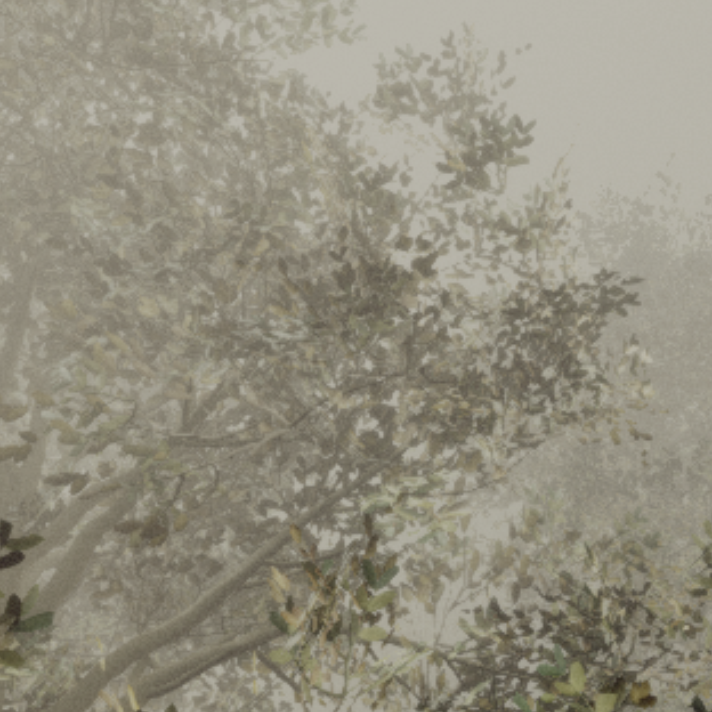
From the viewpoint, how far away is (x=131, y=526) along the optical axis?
601 centimetres

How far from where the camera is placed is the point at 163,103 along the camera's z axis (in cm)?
791

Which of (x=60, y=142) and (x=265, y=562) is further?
(x=60, y=142)

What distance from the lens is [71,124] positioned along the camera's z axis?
7791mm

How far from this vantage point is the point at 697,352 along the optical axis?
717 inches

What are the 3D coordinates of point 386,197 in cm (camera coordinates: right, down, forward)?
(41, -177, 816)

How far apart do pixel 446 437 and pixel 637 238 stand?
1378 centimetres

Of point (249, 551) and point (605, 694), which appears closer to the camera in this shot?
point (605, 694)

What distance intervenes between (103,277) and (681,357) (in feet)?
45.2

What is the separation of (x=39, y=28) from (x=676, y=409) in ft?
62.7

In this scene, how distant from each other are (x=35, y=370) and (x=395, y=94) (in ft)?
16.9

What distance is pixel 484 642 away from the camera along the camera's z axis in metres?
8.24

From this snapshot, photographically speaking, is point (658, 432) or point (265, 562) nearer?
point (265, 562)

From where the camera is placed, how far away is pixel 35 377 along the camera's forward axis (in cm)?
898

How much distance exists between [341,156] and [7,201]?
12.0 feet

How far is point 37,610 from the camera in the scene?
696cm

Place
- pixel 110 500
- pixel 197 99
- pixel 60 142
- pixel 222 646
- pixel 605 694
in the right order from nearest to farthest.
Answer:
pixel 605 694 → pixel 222 646 → pixel 197 99 → pixel 60 142 → pixel 110 500

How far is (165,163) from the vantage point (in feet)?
24.7

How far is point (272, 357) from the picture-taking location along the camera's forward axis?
6.44 metres

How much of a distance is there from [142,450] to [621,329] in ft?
44.6

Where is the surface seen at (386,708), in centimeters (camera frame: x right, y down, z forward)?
(50, 474, 997)

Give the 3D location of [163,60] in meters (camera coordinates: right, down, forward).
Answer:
(-1.75, -2.82, 7.32)

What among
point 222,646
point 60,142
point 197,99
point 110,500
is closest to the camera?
point 222,646
